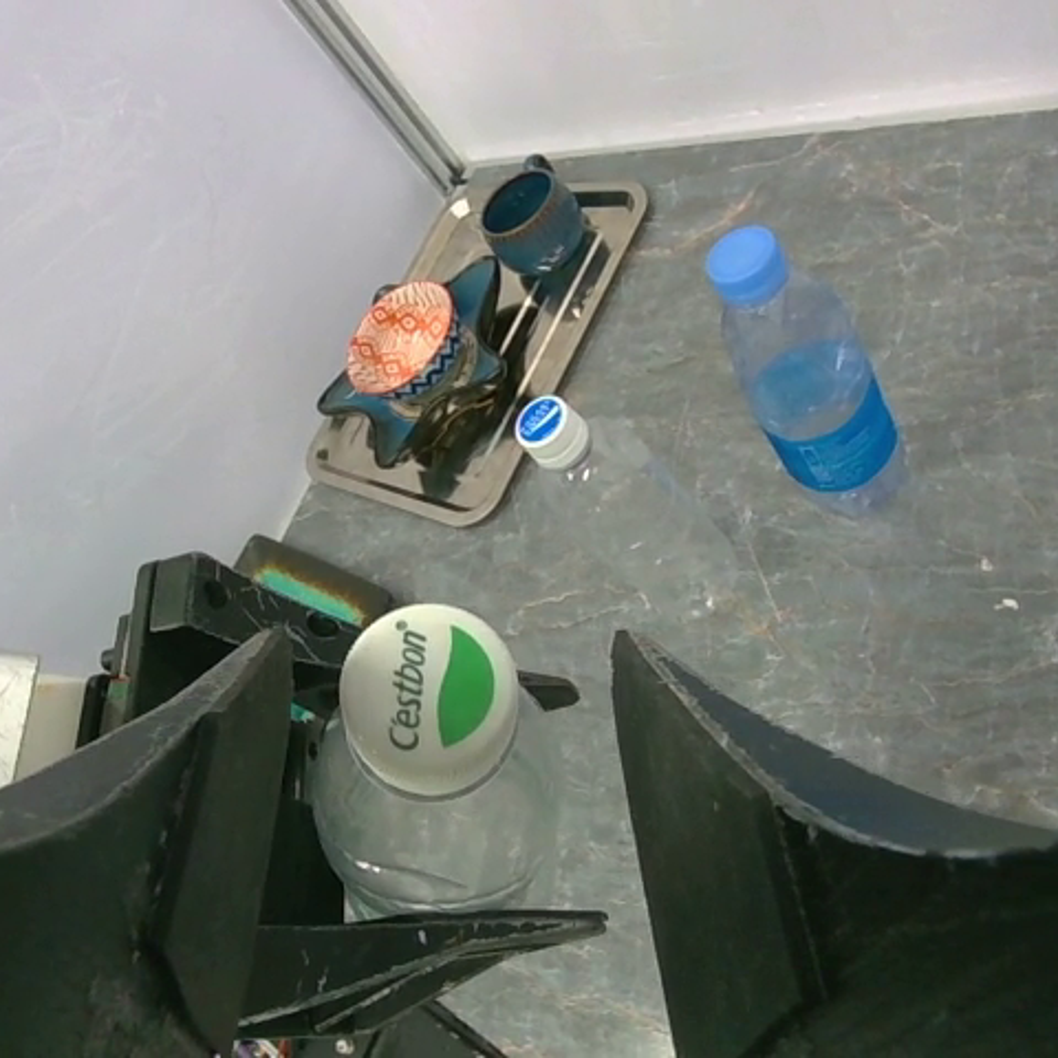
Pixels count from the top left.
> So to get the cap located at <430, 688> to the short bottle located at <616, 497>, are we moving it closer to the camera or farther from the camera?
farther
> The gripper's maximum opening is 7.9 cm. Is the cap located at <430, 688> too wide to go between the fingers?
no
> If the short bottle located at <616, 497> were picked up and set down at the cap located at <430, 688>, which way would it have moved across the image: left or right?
left
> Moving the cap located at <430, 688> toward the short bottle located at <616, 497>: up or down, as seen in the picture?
up
